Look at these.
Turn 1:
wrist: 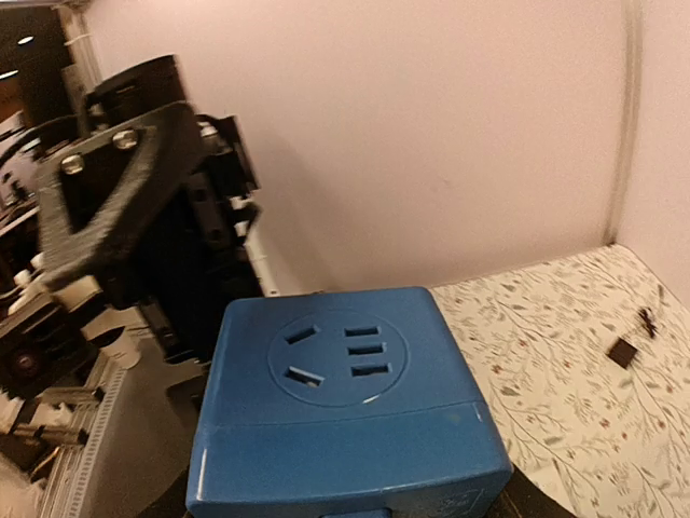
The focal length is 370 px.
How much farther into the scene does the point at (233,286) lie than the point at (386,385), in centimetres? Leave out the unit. 9
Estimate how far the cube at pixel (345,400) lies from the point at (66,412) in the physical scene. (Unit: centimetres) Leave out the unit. 87
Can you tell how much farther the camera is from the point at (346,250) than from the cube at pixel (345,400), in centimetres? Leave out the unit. 69
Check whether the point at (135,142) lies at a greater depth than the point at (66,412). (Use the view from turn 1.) nope
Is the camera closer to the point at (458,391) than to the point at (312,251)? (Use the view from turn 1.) yep
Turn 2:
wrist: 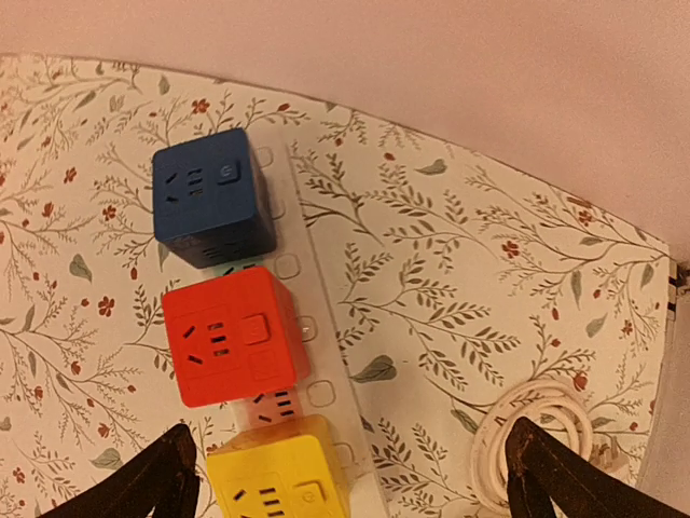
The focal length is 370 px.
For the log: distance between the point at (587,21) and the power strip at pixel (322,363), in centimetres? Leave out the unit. 27
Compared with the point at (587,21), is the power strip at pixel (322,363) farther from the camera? yep
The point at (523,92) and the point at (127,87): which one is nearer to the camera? point at (523,92)
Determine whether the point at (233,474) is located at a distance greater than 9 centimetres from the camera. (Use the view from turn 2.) yep
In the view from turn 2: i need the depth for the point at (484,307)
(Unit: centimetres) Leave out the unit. 26
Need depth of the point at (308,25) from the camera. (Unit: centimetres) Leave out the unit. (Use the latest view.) 23
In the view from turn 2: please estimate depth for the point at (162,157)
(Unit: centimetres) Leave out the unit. 19
